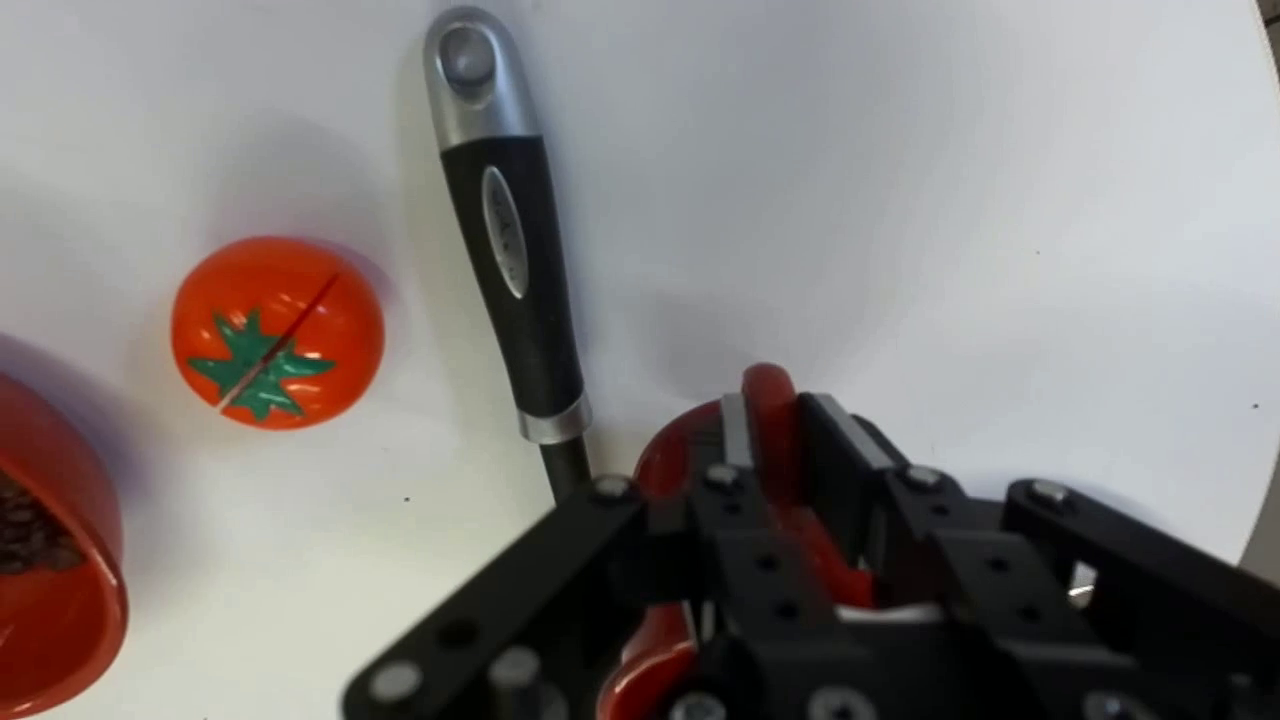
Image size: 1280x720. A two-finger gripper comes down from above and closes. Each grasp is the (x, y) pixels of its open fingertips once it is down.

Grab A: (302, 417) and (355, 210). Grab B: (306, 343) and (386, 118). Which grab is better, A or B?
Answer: A

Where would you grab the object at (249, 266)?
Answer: [[171, 238], [410, 376]]

